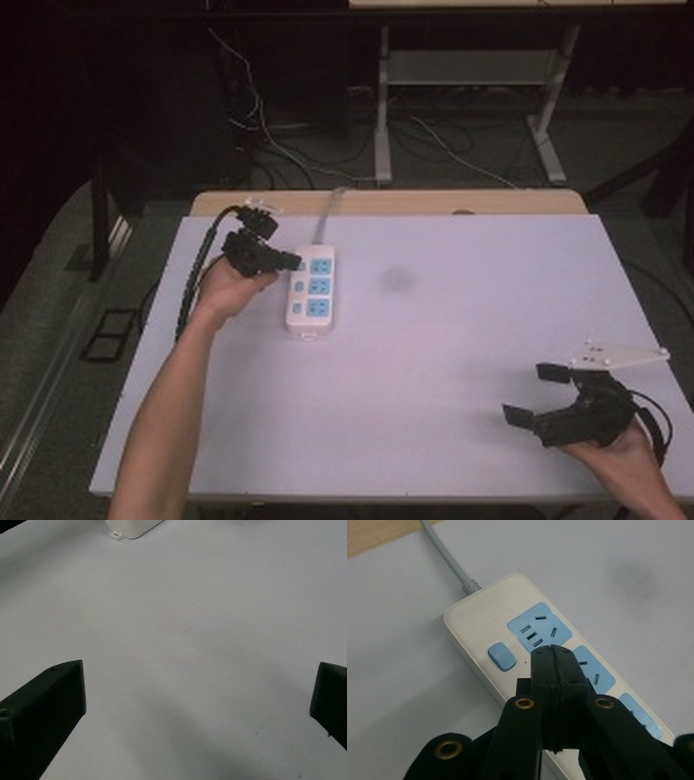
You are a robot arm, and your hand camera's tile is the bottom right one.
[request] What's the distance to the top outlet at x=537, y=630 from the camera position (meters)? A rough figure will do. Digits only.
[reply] 0.16
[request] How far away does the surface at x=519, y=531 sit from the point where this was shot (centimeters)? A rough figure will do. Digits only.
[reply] 23
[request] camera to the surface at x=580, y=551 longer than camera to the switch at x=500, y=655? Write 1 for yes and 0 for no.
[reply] 1
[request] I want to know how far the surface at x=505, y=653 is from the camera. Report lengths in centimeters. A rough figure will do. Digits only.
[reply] 15
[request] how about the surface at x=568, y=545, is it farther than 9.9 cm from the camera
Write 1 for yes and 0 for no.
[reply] 1
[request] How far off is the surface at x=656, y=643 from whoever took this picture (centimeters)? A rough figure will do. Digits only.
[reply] 20
